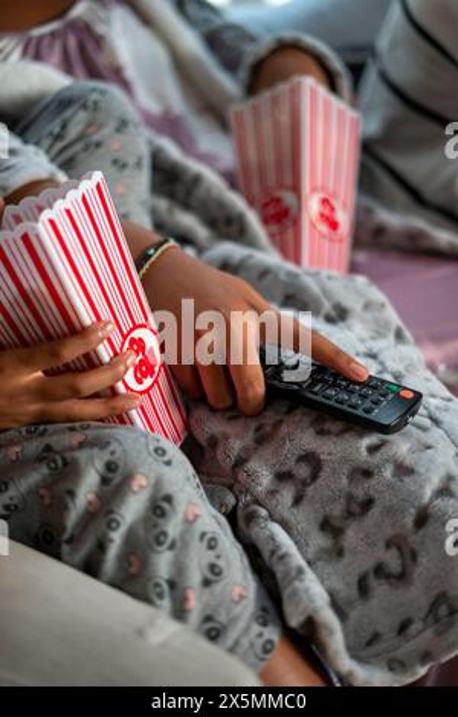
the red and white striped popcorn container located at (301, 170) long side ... 7 inches
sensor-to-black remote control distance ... 31 inches
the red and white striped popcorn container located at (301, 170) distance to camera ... 43 inches
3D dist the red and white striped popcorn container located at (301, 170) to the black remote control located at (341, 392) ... 15 inches
